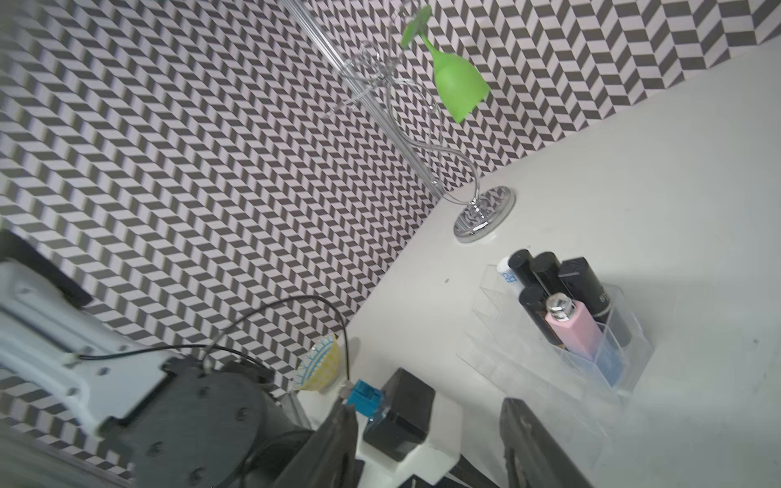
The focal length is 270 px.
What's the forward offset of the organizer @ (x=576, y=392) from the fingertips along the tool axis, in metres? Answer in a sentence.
The axial distance from the jaws to the organizer @ (x=576, y=392) is 0.095m.

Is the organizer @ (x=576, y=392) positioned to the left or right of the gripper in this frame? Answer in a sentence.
To center on the organizer @ (x=576, y=392), the arm must translate right.

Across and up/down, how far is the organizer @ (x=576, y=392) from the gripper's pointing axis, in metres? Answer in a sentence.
To line the gripper up with the organizer @ (x=576, y=392) in its own frame, it should move 0.135m to the right and 0.109m down.

